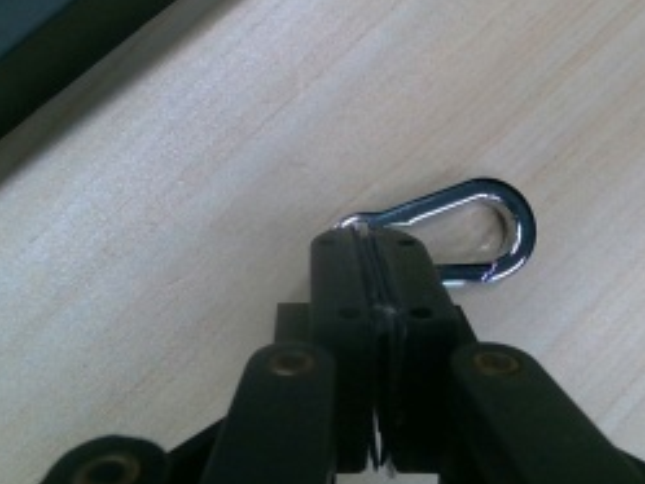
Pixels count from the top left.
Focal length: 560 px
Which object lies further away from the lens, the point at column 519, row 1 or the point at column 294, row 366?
the point at column 519, row 1
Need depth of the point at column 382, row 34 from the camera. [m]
0.128 meters
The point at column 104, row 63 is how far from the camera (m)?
0.118 meters
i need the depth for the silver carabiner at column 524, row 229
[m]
0.132 meters
